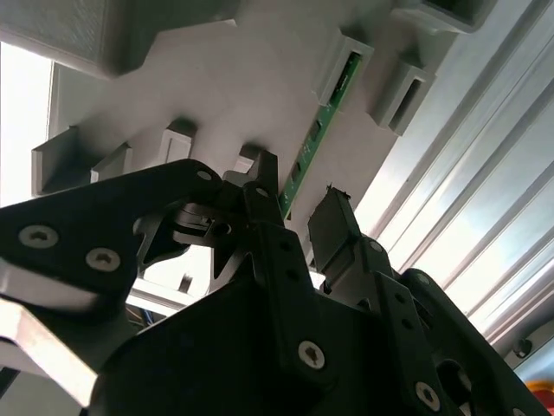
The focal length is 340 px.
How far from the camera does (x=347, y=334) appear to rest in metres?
0.082

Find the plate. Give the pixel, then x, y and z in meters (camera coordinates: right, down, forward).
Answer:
(251, 96), at (-0.015, -0.065, 0.205)

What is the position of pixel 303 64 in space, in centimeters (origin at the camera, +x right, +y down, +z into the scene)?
(1.6, -8.0, 19.5)

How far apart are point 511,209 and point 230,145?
20.4cm

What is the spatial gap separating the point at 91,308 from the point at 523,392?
0.104m

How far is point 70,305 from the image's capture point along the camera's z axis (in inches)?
2.55

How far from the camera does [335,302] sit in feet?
0.297

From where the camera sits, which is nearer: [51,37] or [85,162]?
[51,37]

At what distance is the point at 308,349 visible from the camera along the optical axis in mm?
66

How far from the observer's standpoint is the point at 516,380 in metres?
0.089

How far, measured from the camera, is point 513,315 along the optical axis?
11.82 inches

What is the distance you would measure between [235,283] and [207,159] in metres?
0.154

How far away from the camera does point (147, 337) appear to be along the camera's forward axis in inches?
2.50

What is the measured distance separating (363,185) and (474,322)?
0.187 meters

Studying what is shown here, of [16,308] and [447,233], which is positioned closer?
[16,308]

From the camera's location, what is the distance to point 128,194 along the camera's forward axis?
9.0 centimetres

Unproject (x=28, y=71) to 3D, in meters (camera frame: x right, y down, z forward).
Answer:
(-0.153, -0.083, 0.210)

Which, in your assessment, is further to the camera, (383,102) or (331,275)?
(383,102)
